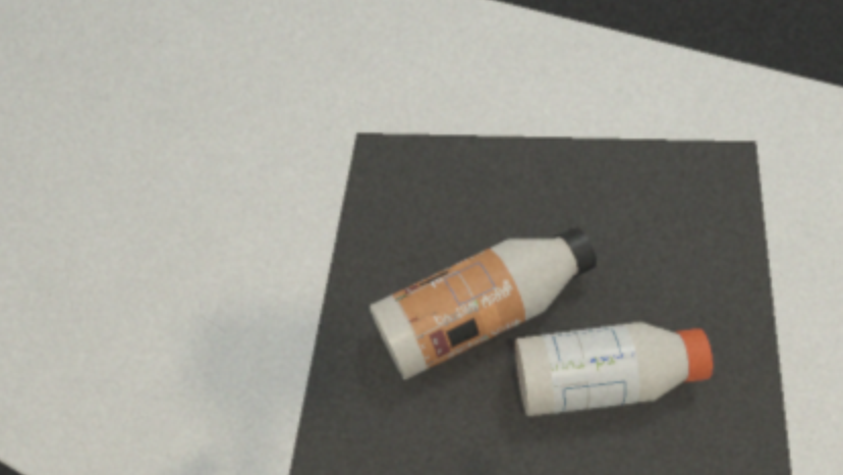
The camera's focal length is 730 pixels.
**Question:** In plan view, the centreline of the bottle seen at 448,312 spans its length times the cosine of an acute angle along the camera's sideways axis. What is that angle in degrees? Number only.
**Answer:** 26

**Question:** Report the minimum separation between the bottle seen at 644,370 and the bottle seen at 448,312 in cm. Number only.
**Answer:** 1.1

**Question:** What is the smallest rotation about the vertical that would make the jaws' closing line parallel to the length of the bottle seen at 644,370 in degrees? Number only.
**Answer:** 5

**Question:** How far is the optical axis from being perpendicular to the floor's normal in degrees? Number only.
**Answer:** 58

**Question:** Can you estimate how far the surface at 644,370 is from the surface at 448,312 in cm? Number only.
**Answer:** 11.6

